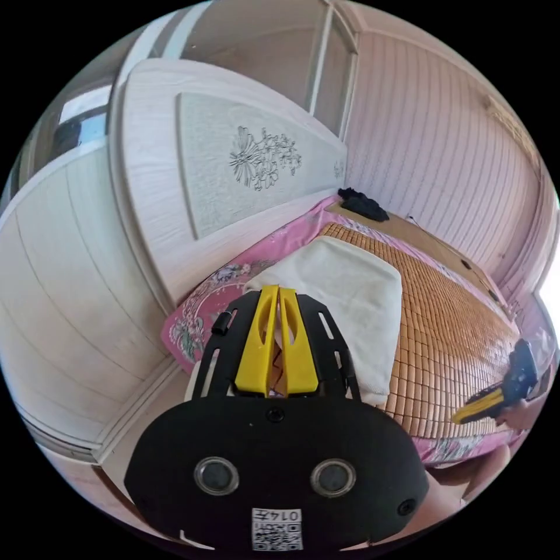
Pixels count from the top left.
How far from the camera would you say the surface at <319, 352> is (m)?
0.074 m

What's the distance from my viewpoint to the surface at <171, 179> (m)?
0.240 m

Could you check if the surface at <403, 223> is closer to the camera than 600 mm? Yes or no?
No

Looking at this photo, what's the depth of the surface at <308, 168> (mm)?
697 mm

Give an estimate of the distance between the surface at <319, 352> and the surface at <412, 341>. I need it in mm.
442 mm

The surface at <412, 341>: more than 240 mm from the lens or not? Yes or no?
Yes

